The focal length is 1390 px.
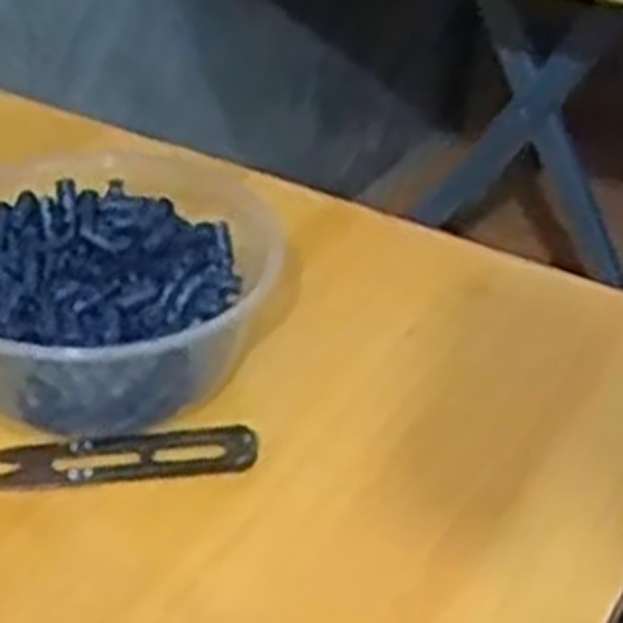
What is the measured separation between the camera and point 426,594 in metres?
0.456

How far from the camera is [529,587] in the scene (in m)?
0.463

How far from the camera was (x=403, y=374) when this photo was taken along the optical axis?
53.3 centimetres

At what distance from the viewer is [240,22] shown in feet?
3.617

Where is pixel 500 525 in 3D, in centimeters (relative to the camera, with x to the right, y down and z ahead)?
(6.4, 7.2, 48.7)

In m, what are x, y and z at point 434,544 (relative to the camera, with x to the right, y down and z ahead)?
(0.040, 0.077, 0.477)

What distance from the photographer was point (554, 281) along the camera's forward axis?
1.916 feet

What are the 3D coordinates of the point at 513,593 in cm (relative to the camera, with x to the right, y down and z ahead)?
(6.4, 8.9, 46.1)

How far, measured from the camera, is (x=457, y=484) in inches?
19.67

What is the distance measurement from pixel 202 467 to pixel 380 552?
6.9 centimetres

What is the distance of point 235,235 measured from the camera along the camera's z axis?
53.9cm

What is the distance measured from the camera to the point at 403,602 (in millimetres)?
452

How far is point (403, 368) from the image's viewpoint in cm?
53.6
